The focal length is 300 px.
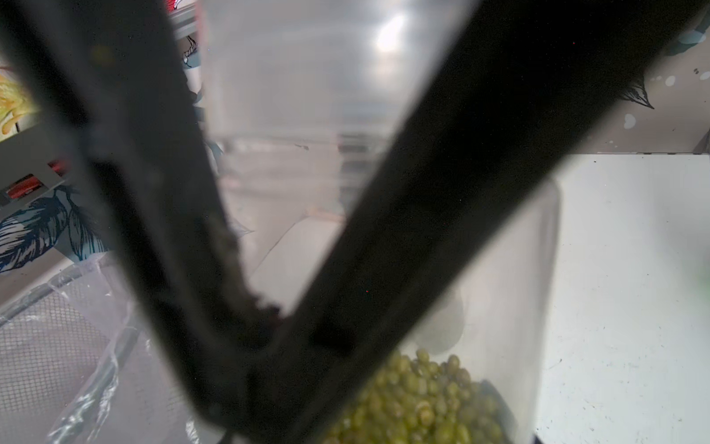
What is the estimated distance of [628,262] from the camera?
14.20 inches

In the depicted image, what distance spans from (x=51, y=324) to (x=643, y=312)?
60.9cm

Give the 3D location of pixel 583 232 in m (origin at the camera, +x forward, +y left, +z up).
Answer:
(0.412, -0.327, -0.014)

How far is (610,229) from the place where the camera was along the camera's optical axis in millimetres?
399

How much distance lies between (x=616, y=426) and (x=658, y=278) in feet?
0.578

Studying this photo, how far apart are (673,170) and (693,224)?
0.105 metres

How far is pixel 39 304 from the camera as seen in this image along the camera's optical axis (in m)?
0.291

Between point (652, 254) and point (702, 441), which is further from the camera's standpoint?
point (652, 254)

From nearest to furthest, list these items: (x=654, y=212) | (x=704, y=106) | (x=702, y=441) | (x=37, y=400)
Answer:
(x=702, y=441) → (x=37, y=400) → (x=654, y=212) → (x=704, y=106)

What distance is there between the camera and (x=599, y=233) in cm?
40.2

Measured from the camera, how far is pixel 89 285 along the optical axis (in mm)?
290

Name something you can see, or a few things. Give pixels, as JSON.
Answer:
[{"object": "mung beans", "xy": [416, 430]}]

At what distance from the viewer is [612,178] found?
45.2 cm

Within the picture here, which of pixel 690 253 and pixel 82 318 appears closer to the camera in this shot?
pixel 82 318

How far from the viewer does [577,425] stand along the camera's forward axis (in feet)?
0.918

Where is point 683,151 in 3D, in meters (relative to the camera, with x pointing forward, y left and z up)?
(0.481, -0.562, 0.112)

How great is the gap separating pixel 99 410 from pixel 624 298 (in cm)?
48.2

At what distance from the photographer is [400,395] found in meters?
0.073
